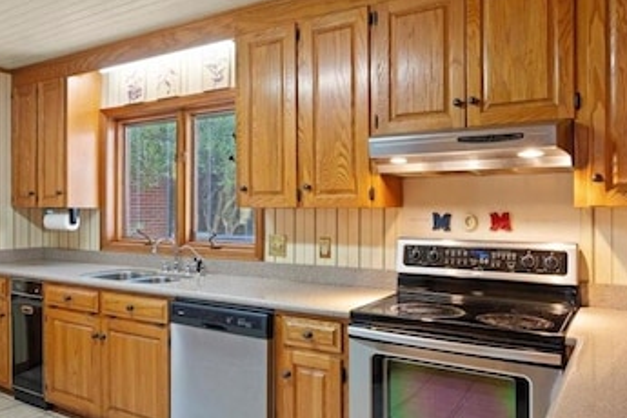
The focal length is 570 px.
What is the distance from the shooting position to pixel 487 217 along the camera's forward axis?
270 cm

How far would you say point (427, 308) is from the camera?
8.03 feet

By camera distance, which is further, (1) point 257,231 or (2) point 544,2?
(1) point 257,231

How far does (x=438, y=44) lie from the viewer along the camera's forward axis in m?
2.48

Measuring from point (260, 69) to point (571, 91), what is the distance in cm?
142

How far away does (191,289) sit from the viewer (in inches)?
113

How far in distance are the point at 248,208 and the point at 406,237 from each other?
0.89m

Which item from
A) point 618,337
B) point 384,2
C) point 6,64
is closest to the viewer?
point 618,337

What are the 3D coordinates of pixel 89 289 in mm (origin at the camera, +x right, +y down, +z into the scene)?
(-1298, 469, 3167)

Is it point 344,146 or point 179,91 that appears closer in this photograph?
point 344,146

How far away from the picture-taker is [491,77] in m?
2.38

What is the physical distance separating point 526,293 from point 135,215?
2634mm

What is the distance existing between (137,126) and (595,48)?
291 cm

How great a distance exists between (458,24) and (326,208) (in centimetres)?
102

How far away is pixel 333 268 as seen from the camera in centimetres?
307

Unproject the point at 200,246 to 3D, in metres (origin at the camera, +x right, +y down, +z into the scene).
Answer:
(-0.73, 0.24, 3.58)

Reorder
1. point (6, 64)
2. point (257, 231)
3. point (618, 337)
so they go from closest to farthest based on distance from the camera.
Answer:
point (618, 337), point (257, 231), point (6, 64)

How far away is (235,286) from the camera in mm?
2999

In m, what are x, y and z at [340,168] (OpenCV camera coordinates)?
(0.12, -0.19, 2.72)

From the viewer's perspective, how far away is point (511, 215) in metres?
2.66

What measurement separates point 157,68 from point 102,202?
1.08 m

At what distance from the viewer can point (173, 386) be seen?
2840 mm

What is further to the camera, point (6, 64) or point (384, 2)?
point (6, 64)
